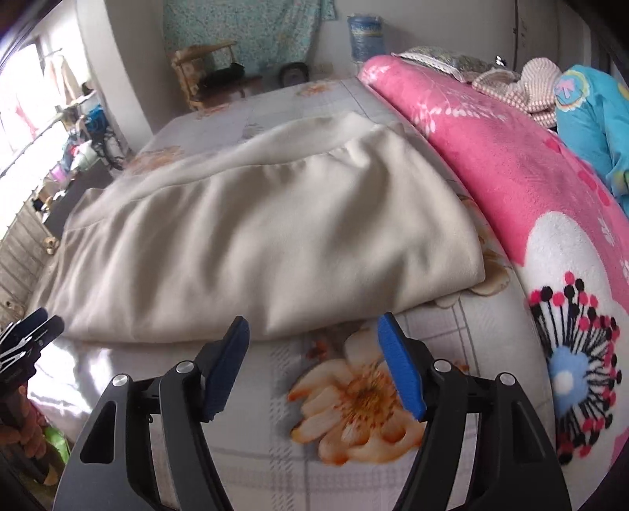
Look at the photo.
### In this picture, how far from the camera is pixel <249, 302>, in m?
0.140 meters

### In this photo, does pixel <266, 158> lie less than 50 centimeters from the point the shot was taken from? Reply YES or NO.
YES

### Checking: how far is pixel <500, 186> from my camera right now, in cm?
16.6 centimeters

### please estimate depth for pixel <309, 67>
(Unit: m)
1.439 meters

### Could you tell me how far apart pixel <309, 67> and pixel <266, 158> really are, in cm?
186.1 centimeters

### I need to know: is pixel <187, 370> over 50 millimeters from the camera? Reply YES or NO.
YES

